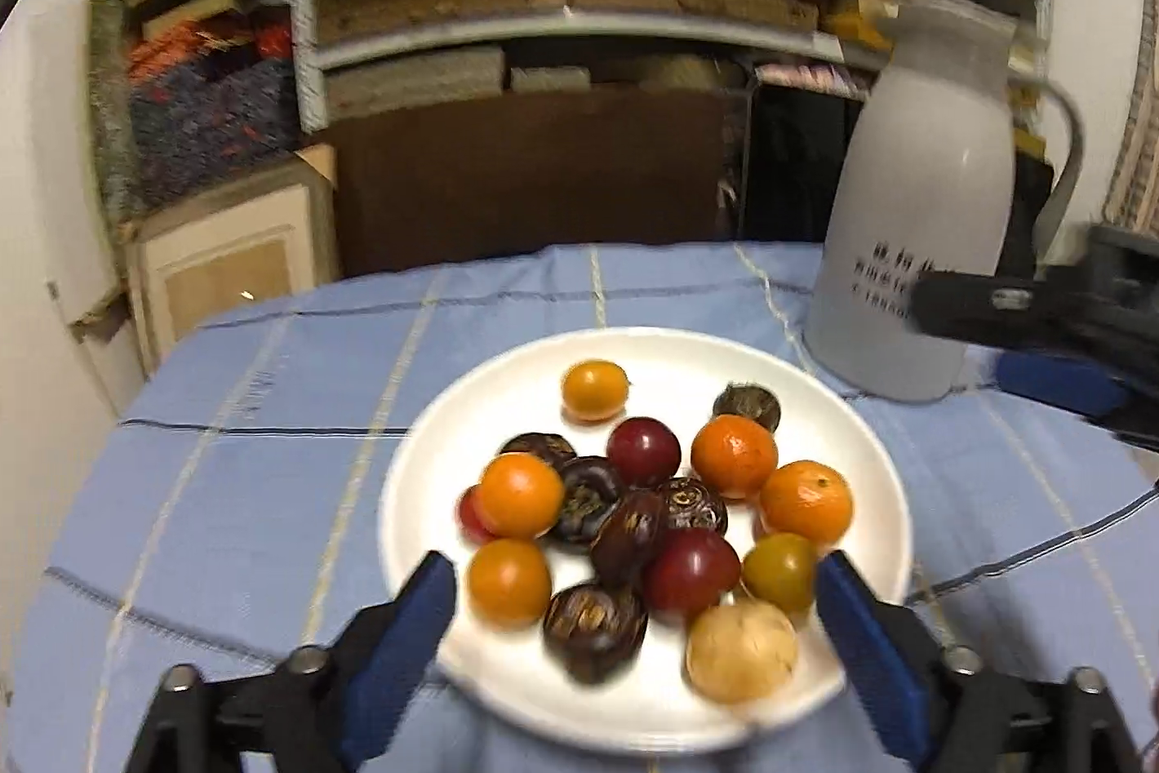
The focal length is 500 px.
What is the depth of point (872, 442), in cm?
25.3
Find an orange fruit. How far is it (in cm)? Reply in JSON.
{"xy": [734, 452], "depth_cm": 23.6}
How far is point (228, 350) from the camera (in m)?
0.364
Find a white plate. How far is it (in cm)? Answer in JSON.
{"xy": [643, 710], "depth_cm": 16.9}
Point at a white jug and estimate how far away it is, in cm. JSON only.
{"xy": [925, 194], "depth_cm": 25.4}
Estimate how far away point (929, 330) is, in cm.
11.7
